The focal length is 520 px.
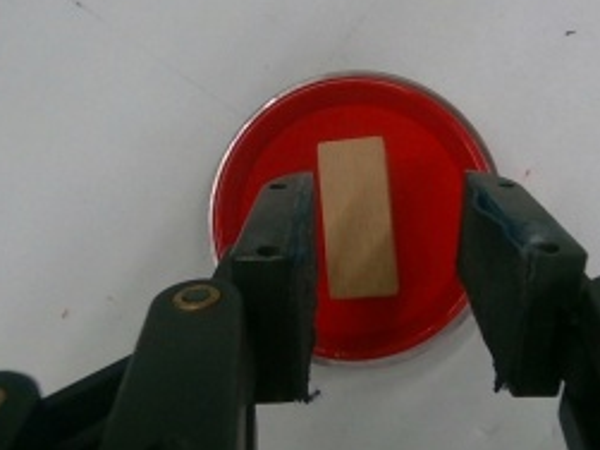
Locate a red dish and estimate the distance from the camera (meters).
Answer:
(249, 163), 0.145 meters

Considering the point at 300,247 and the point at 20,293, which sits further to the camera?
the point at 20,293

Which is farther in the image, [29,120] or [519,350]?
[29,120]

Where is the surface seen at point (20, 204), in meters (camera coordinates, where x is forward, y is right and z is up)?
(0.176, -0.088, 0.006)

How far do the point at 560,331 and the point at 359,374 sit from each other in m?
0.081

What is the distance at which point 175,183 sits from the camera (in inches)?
6.49

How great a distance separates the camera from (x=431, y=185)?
13.5cm

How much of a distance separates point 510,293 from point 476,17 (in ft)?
0.329

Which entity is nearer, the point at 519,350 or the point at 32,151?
the point at 519,350

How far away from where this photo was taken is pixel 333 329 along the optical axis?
13.8 cm

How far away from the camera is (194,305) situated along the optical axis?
0.076 metres

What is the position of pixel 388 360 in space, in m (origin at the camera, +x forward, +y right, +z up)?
(0.147, 0.026, -0.039)

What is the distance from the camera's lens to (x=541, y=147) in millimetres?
142

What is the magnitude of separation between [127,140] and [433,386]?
0.119 meters

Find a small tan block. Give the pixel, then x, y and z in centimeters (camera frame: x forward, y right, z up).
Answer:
[357, 216], at (10.5, 1.2, 0.2)

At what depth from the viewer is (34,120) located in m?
0.177

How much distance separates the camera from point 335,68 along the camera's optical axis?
0.157m

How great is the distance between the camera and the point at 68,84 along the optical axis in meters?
0.175

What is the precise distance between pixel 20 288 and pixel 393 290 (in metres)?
0.128
